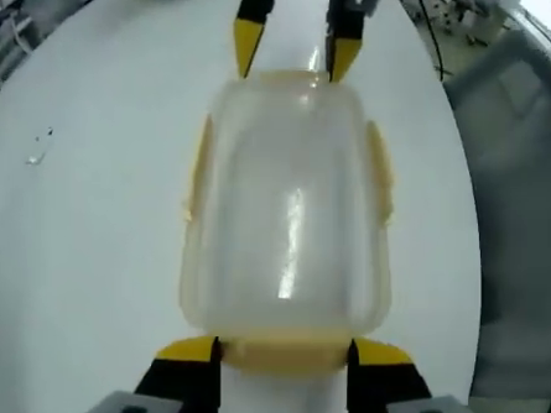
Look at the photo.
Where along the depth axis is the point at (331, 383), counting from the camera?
16.8 centimeters
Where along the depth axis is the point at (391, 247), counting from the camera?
21.5 centimeters
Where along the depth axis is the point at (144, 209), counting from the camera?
22.8 centimeters
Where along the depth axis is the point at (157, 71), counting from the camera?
31.9 centimeters
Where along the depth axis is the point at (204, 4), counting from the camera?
43.3 centimeters
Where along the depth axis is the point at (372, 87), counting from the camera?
30.4 centimeters
